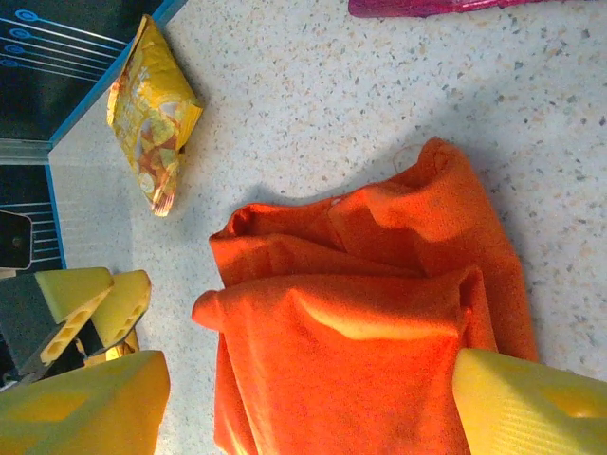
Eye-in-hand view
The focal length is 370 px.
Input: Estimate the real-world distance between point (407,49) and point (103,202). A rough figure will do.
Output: They're about 47cm apart.
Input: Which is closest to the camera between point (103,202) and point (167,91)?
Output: The closer one is point (167,91).
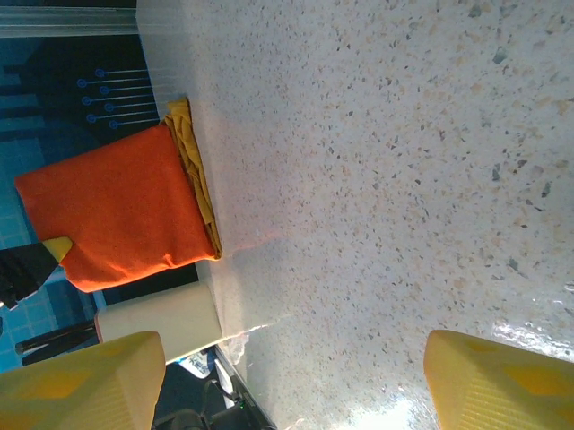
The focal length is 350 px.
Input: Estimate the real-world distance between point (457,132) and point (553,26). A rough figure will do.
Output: They're about 4cm apart.
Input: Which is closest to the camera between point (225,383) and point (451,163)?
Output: The closer one is point (451,163).
